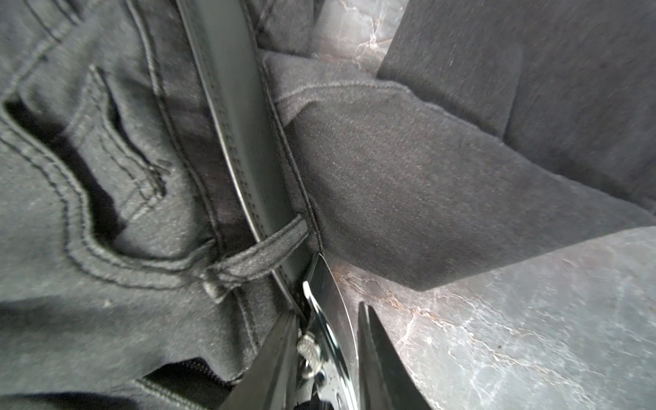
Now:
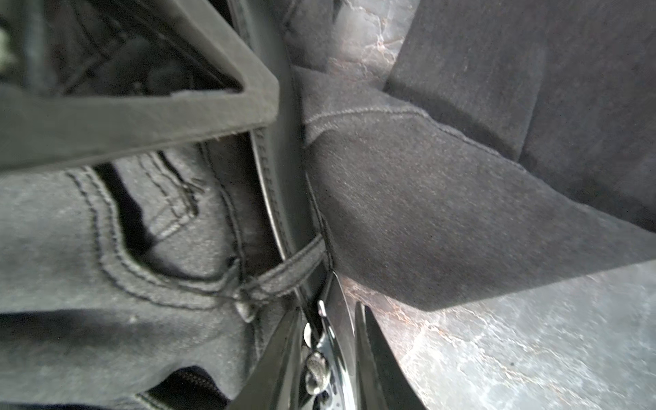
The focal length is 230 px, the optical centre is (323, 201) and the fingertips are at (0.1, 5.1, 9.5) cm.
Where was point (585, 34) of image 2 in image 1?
[559, 35]
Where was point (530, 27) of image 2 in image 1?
[509, 27]
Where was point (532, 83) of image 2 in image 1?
[511, 78]
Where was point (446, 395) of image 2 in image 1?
[437, 378]
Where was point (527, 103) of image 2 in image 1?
[507, 96]
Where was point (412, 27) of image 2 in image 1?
[401, 23]
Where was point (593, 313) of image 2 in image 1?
[573, 296]
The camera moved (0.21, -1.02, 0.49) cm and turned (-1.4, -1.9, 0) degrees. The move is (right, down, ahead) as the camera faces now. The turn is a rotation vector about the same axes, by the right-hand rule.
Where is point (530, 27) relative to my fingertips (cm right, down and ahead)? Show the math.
Same point in image 1: (509, 27)
Lens distortion: small, but non-square pixels can throw off triangulation
Estimated depth ≈ 13.4 cm
Right of the camera ≈ 12.1 cm
Down from the camera ≈ -9.4 cm
Offset = (right, down, depth) - fingertips = (12.1, -9.4, 13.4) - (0.1, 5.1, 9.5) = (12.0, -14.5, 3.9) cm
Between the fingers? no
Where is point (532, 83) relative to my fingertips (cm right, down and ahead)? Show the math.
Same point in image 1: (511, 78)
Lens distortion: small, but non-square pixels can throw off triangulation
Estimated depth ≈ 13.1 cm
Right of the camera ≈ 11.9 cm
Down from the camera ≈ -6.3 cm
Offset = (right, down, depth) - fingertips = (11.9, -6.3, 13.1) - (0.1, 5.1, 9.5) = (11.8, -11.4, 3.6) cm
Between the fingers? no
